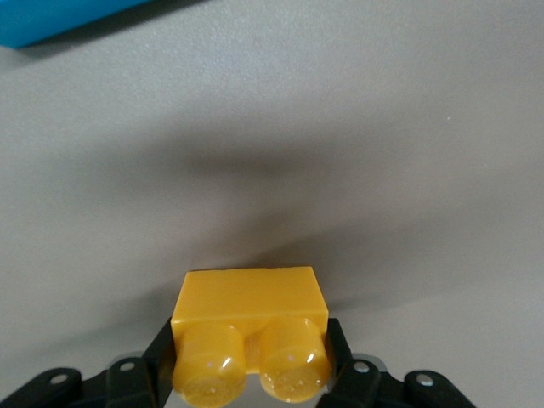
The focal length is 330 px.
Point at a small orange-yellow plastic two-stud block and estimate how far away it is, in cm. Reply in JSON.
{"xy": [242, 322], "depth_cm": 13.1}
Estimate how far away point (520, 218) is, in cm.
17.1
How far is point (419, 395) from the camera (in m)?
0.096
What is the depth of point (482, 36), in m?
0.140
